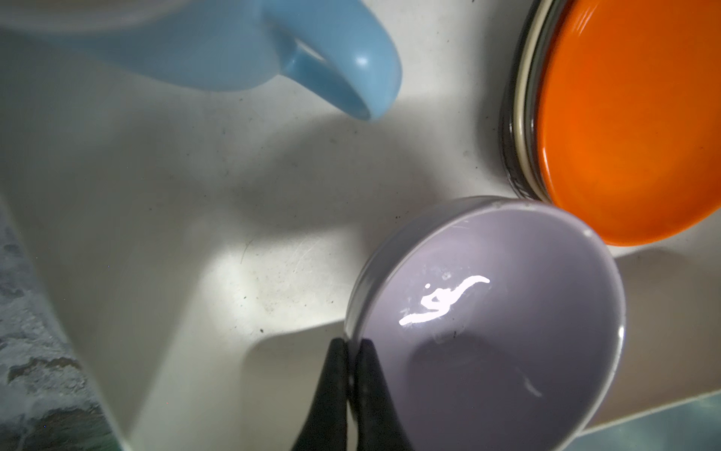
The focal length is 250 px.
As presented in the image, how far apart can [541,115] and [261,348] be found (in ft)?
0.670

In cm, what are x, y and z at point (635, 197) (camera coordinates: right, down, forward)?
(15.6, -0.7, 14.0)

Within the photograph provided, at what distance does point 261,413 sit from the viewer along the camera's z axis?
14.7cm

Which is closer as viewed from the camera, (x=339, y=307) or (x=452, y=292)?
(x=452, y=292)

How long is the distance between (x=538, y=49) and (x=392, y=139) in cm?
7.7

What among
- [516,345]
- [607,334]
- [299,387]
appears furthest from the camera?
[299,387]

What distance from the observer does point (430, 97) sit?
15.0cm

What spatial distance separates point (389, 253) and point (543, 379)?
10.3cm

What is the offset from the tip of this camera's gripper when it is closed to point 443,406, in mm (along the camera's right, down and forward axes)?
(45, 39, 30)

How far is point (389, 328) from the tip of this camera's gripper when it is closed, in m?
0.039

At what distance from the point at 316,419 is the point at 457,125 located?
154 millimetres

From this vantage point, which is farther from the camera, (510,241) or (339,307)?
(339,307)

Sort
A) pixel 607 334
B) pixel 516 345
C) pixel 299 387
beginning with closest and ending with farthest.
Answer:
pixel 607 334 → pixel 516 345 → pixel 299 387

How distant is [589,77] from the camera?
12.2 centimetres

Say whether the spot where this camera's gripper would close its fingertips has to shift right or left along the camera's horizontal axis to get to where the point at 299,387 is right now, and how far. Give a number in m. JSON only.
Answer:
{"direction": "left", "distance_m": 0.034}

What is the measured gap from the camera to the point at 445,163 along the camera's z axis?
0.161 meters

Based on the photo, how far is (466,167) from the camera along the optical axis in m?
0.163

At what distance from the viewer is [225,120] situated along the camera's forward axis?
0.139 m

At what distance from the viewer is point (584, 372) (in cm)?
11.0

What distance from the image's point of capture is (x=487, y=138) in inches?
6.32

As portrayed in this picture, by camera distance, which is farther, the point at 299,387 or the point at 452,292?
the point at 299,387

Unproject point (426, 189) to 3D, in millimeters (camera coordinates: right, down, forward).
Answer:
(46, -13, 163)

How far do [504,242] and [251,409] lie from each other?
16.4cm

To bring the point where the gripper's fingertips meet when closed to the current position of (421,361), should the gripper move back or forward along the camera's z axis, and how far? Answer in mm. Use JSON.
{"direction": "forward", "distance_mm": 39}

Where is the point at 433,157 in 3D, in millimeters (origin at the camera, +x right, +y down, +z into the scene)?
(50, -31, 159)

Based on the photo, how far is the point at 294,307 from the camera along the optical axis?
17.1 centimetres

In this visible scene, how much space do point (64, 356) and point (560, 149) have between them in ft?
1.033
